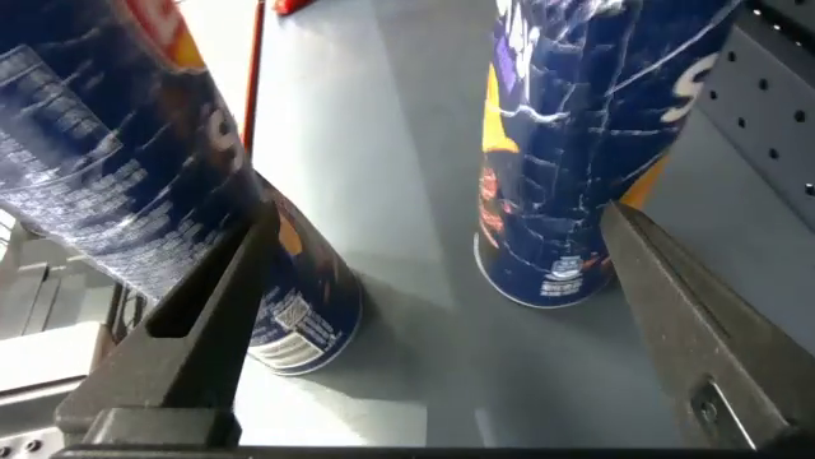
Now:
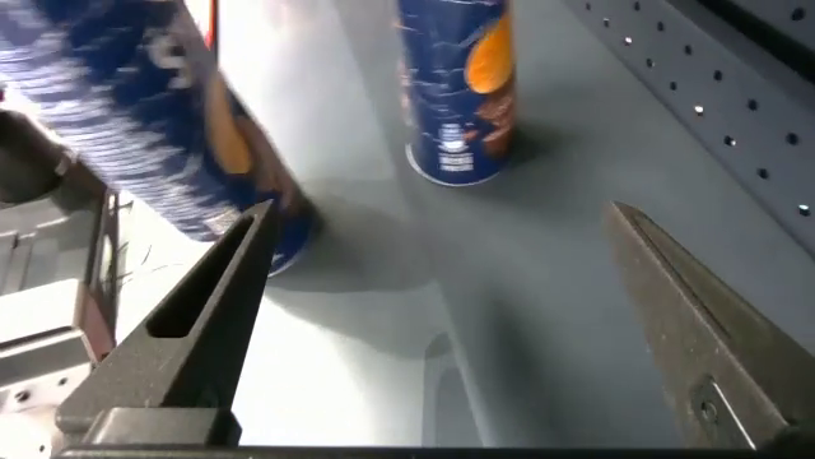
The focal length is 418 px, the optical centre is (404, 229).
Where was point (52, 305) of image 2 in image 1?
[74, 349]
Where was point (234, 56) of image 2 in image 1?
[273, 107]
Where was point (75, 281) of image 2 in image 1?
[97, 323]
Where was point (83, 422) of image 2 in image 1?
on the gripper
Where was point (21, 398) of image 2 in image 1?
[33, 448]
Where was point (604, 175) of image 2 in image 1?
hidden
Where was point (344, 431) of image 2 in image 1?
out of view
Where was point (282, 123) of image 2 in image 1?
[318, 194]
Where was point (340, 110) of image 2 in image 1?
[385, 184]
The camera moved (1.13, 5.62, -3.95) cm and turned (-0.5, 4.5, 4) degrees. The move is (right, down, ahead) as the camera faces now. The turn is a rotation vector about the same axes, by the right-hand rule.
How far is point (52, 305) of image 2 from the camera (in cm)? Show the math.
Match in image 1: (74, 349)
Lens distortion: small
Without the rotation = (74, 349) rotated by (0.5, -4.5, -4) degrees = (28, 379)
Shift in y = 379 − 305 = 74 px
Pixels from centre = 379 − 229 = 150 px
Depth = (focal length × move down − pixels from centre × move ahead) / shift = (418 × 5.62 − 150 × (-3.95)) / 74 = (2349.16 − (-592.5)) / 74 = 2941.66 / 74 = 39.8 cm
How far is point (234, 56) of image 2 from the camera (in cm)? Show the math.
Match in image 1: (273, 107)
Lens distortion: small
Without the rotation = (273, 107) rotated by (0.5, -4.5, -4) degrees = (227, 110)
Shift in y = 110 − 56 = 54 px
Pixels from centre = 110 − 229 = -119 px
Depth = (focal length × move down − pixels from centre × move ahead) / shift = (418 × 5.62 − (-119) × (-3.95)) / 54 = (2349.16 − 470.05) / 54 = 1879.11 / 54 = 34.8 cm
